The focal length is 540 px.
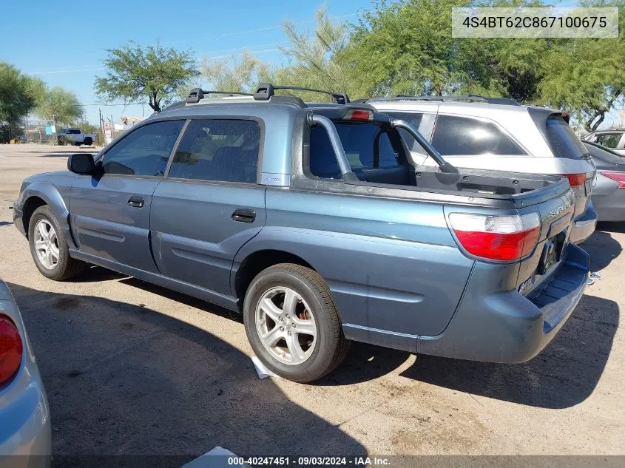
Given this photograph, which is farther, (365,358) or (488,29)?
(488,29)

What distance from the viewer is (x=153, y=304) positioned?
16.1 feet

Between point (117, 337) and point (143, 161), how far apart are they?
1.49m

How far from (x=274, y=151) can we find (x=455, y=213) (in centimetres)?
137

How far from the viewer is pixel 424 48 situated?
56.9 ft

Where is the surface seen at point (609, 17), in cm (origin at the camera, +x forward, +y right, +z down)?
(2042, 1134, -826)

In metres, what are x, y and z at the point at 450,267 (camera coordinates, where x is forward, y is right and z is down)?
(2.81, 0.72, 0.17)

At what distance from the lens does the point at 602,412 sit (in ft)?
10.9

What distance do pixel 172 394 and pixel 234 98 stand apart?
2.40m

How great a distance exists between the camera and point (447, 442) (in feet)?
9.74

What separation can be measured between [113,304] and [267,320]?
76.1 inches

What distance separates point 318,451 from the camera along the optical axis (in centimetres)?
284

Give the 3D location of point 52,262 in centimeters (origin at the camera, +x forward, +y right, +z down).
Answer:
(546, -265, 29)

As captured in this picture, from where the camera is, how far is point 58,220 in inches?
204

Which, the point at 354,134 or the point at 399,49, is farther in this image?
the point at 399,49

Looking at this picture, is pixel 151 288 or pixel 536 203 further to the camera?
pixel 151 288

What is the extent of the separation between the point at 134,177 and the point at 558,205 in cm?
329

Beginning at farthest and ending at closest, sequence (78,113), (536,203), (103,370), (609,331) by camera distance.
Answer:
(78,113) → (609,331) → (103,370) → (536,203)

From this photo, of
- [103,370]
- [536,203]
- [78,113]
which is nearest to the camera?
[536,203]

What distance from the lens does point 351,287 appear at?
3.15 m

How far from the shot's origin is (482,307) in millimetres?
2793

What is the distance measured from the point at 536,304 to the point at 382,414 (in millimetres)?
1145

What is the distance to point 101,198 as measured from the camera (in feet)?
15.4
